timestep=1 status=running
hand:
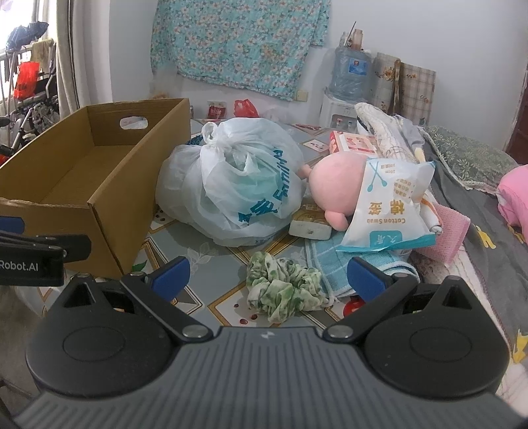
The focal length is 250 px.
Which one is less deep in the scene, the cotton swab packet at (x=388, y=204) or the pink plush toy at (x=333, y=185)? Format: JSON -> {"answer": "cotton swab packet"}
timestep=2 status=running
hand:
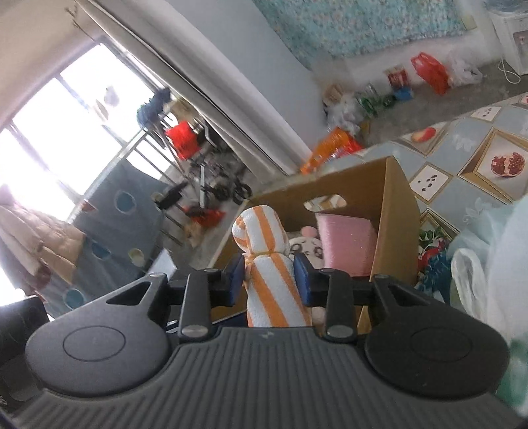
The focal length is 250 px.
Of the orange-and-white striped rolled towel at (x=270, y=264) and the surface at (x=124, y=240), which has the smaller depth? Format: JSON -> {"answer": "orange-and-white striped rolled towel at (x=270, y=264)"}
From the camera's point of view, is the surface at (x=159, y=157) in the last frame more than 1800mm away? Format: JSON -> {"answer": true}
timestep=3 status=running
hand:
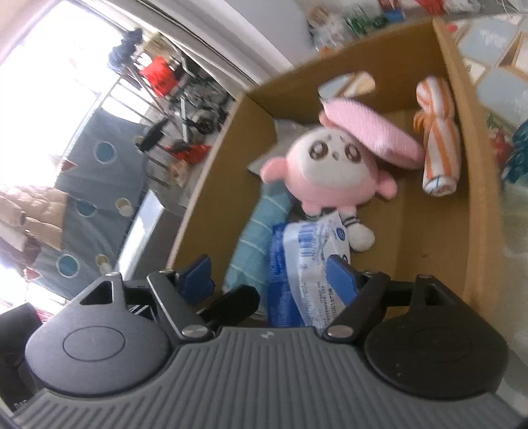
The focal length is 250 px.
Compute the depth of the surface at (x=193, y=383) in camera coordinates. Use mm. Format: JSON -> {"answer_mm": 40}
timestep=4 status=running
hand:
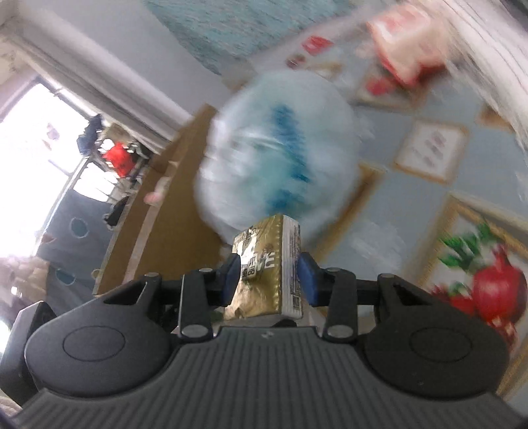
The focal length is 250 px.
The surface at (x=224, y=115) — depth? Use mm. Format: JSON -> {"answer_mm": 275}
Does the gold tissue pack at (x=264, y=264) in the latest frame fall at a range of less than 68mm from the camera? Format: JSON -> {"answer": false}
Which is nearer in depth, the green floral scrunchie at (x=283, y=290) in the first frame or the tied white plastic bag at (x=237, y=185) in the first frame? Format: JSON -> {"answer": "green floral scrunchie"}
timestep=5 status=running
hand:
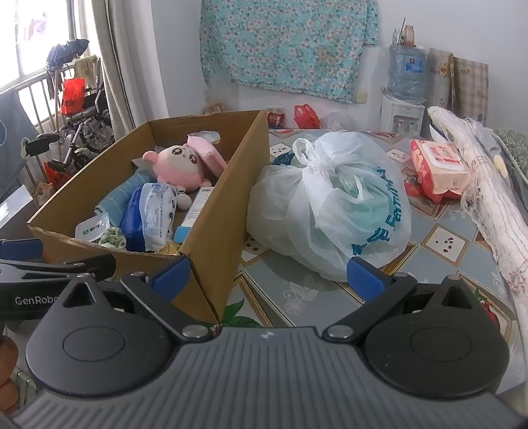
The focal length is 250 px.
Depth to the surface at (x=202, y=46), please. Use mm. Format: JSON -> {"answer_mm": 1721}
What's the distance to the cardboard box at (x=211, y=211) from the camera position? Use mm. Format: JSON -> {"answer_mm": 197}
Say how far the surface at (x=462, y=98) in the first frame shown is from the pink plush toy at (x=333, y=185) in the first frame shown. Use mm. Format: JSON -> {"answer_mm": 2276}
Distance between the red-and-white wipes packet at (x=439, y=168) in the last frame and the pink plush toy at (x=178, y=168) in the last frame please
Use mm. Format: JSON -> {"answer_mm": 475}
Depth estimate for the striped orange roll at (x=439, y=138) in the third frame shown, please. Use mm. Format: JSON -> {"answer_mm": 190}
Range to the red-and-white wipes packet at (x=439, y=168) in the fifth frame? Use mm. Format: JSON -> {"answer_mm": 357}
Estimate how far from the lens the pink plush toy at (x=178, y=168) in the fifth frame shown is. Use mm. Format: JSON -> {"answer_mm": 431}
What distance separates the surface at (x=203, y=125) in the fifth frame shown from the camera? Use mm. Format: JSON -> {"answer_mm": 520}
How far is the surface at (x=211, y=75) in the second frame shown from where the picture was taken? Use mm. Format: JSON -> {"answer_mm": 1398}
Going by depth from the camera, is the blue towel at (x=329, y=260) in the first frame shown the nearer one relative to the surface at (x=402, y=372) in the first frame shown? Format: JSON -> {"answer": false}
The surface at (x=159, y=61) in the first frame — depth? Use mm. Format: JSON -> {"answer_mm": 1663}
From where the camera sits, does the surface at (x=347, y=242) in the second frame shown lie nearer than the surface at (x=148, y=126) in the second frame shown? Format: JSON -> {"answer": true}
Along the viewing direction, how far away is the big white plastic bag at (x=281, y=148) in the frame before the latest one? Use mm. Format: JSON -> {"answer_mm": 217}
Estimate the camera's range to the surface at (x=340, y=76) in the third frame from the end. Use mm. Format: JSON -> {"answer_mm": 281}
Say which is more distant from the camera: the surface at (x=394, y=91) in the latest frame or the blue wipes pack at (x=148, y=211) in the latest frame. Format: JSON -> {"answer": "surface at (x=394, y=91) in the latest frame"}
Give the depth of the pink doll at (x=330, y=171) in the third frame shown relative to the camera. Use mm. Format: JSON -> {"answer_mm": 231}
